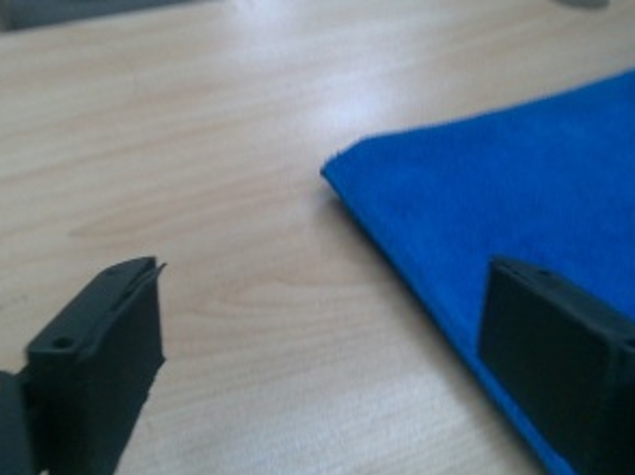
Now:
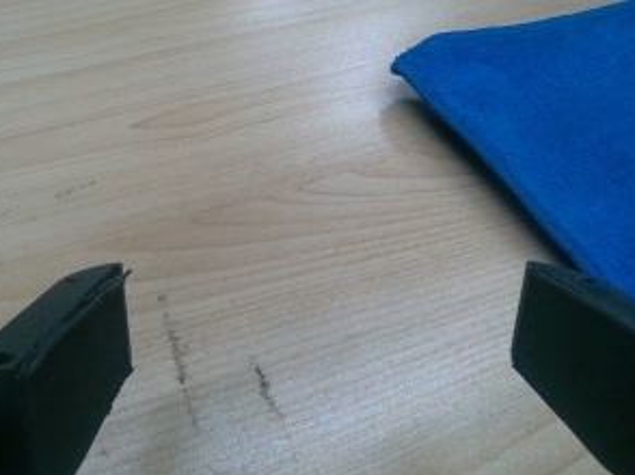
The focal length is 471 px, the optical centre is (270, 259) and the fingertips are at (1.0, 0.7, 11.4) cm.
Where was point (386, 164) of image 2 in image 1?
[312, 271]
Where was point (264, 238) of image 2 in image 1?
[186, 355]
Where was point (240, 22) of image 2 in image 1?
[187, 119]
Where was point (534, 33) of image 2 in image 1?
[460, 129]
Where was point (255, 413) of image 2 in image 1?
out of view
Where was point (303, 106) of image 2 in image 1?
[236, 210]
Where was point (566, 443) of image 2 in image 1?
out of view
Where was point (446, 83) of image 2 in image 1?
[368, 184]
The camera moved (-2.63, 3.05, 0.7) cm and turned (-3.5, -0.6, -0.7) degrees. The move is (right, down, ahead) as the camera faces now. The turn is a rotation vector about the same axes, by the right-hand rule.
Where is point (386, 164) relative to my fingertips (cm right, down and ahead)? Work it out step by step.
In image 1: (312, 271)
Lens distortion: small
With the camera's turn undone = (312, 271) rotated by (3.5, 0.6, 0.7) degrees = (317, 243)
Shift in y = 243 - 164 = 79 px
Pixels from centre = 243 - 259 = -16 px
Depth = (focal length * move down - pixels from centre * move ahead) / shift = (471 * 3.05 - (-16) * 0.7) / 79 = (1436.55 - (-11.2)) / 79 = 1447.75 / 79 = 18.3 cm
Right of the camera = (x - centre x) * depth / focal length = (386 - 270) * 18.3 / 471 = 4.5 cm
Down from the camera = (y - centre y) * depth / focal length = (164 - 259) * 18.3 / 471 = -3.7 cm
From the fingertips = (right, down, depth) - fingertips = (4.5, -3.7, 18.3) - (1.0, 0.7, 11.4) = (3.5, -4.4, 6.9) cm
Between the fingers? no
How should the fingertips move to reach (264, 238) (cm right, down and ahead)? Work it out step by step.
In image 1: (186, 355)
Lens distortion: small
With the camera's turn undone = (186, 355) rotated by (3.5, 0.6, 0.7) degrees = (191, 324)
Shift in y = 324 - 238 = 86 px
Pixels from centre = 324 - 259 = 65 px
Depth = (focal length * move down - pixels from centre * move ahead) / shift = (471 * 3.05 - 65 * 0.7) / 86 = (1436.55 - 45.5) / 86 = 1391.05 / 86 = 16.2 cm
Right of the camera = (x - centre x) * depth / focal length = (264 - 270) * 16.2 / 471 = -0.2 cm
Down from the camera = (y - centre y) * depth / focal length = (238 - 259) * 16.2 / 471 = -0.7 cm
From the fingertips = (right, down, depth) - fingertips = (-0.2, -0.7, 16.2) - (1.0, 0.7, 11.4) = (-1.2, -1.4, 4.8) cm
Between the fingers? no
